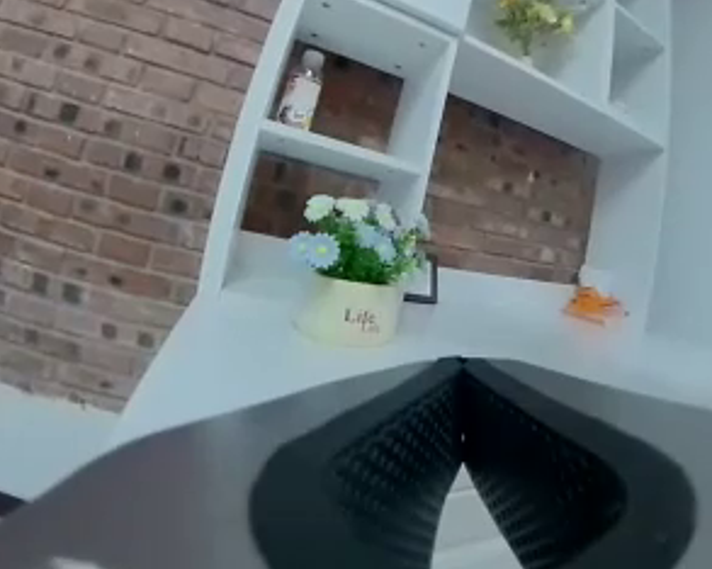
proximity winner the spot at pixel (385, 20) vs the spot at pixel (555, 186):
the spot at pixel (385, 20)
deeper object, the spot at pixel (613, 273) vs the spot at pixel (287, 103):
the spot at pixel (613, 273)
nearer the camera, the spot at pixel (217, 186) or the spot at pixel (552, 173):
the spot at pixel (217, 186)
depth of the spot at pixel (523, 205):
38.5 in
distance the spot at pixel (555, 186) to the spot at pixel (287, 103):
33.1 in
